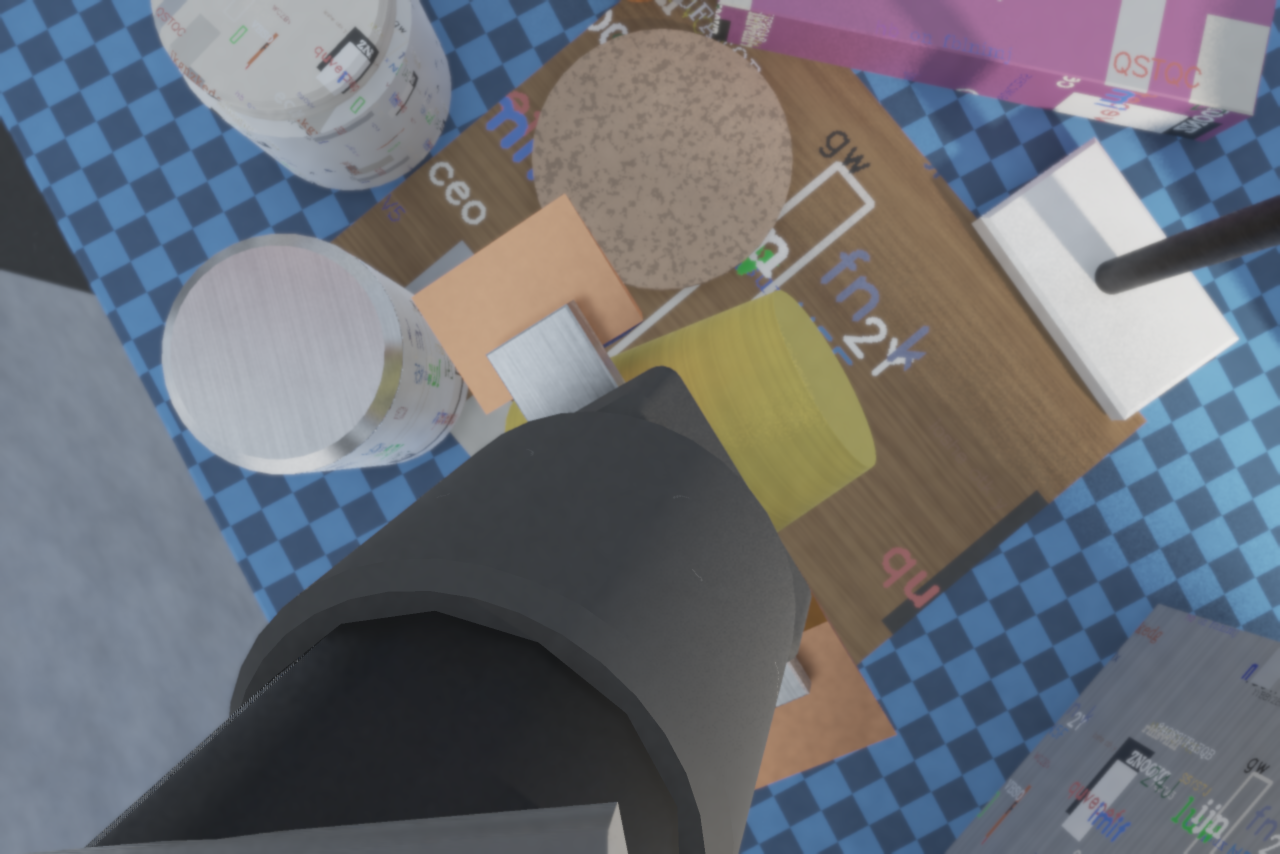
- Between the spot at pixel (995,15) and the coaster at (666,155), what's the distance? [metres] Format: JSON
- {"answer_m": 0.126}
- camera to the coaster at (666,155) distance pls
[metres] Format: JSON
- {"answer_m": 0.409}
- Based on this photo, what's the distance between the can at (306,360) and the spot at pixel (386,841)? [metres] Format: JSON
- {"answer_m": 0.226}
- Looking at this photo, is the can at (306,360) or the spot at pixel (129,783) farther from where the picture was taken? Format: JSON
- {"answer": "spot at pixel (129,783)"}
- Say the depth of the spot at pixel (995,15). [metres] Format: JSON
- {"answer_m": 0.379}
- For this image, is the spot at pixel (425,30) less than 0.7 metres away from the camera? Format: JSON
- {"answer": true}
